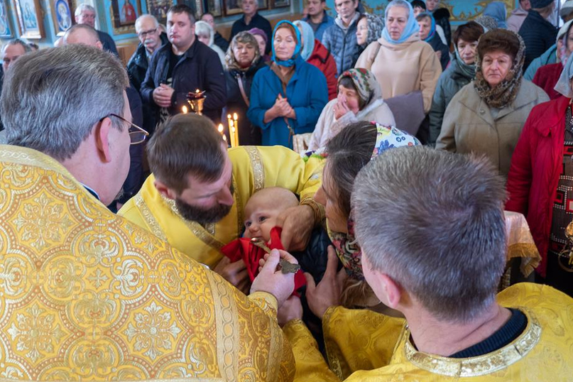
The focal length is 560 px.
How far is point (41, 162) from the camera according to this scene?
1211 mm

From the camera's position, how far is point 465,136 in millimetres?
3340

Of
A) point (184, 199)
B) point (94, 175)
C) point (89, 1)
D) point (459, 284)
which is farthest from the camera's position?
point (89, 1)

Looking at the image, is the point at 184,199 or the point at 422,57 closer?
the point at 184,199

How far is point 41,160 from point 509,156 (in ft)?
9.09

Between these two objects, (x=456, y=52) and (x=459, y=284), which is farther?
(x=456, y=52)

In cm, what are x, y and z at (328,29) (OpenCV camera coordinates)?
(48, -186, 646)

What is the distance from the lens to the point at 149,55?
5458 millimetres

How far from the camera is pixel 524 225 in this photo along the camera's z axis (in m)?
2.45

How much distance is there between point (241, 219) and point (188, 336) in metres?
1.13

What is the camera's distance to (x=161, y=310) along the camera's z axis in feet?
3.96

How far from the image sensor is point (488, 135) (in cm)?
327

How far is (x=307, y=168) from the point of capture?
8.41 ft

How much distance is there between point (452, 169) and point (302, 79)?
11.9ft

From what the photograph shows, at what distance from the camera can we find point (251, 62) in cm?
512

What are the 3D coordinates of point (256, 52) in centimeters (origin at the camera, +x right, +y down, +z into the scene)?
(-27, -127, 513)

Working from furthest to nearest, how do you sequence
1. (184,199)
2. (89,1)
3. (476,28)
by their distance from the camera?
(89,1) → (476,28) → (184,199)

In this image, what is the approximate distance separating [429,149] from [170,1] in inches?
321

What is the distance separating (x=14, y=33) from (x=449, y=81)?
295 inches

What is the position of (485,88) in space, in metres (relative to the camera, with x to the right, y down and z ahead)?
(1.15, -0.60, 3.28)

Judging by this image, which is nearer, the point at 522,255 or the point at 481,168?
the point at 481,168

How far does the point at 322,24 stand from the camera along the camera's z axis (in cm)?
763

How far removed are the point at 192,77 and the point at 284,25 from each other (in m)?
0.89
